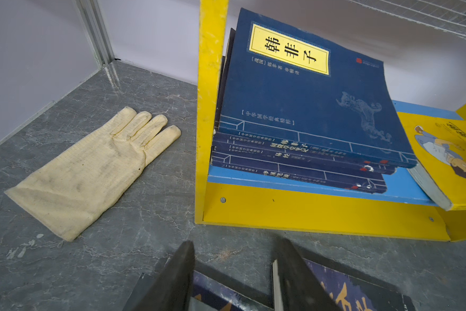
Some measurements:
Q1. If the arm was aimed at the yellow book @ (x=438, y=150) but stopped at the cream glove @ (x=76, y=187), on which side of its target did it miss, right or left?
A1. left

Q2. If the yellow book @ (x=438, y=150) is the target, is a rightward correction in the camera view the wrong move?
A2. no

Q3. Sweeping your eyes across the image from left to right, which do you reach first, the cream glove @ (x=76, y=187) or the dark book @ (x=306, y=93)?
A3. the cream glove

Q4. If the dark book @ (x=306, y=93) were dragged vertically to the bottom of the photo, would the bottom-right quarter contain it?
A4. yes

